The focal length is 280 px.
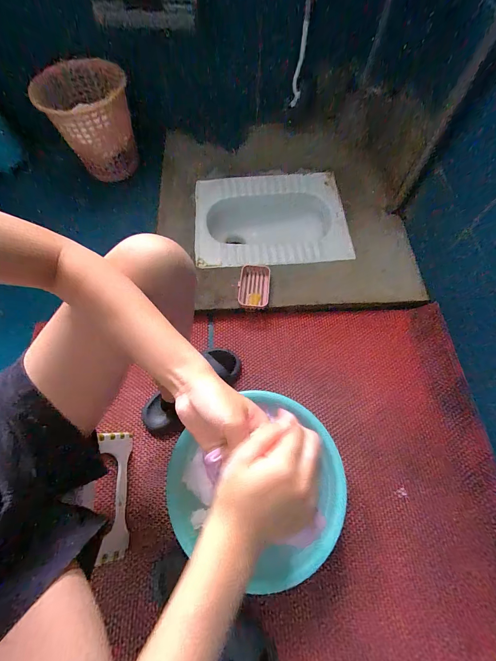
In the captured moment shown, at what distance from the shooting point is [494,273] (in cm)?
71.8

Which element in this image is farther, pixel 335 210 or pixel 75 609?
pixel 335 210

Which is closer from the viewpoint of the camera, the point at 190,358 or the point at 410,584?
the point at 190,358

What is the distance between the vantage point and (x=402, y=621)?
57.4cm

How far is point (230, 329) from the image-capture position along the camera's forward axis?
83.7 cm

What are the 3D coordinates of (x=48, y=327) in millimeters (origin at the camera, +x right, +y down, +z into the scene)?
(-272, -4, 374)

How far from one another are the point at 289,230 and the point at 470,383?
73.8cm

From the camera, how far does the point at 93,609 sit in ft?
1.052

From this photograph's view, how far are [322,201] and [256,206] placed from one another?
22.9cm

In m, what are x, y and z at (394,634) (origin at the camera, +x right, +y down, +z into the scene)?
(0.299, 0.623, 0.563)

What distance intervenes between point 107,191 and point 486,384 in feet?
4.093

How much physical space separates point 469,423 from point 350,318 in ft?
1.316

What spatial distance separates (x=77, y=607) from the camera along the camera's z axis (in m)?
0.314

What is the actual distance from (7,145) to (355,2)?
75.0cm

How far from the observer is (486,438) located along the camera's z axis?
2.325 ft

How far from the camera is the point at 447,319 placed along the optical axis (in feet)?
2.614

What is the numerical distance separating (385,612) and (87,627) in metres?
0.617

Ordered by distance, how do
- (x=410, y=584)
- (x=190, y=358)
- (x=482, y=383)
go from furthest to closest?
(x=482, y=383), (x=410, y=584), (x=190, y=358)

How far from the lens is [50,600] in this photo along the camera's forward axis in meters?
0.305

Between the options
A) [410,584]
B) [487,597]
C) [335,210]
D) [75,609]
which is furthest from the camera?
[335,210]

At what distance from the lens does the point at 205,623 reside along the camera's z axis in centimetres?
19.1

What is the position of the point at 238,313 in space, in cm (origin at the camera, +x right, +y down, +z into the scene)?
(-2.7, -5.0, 81.5)
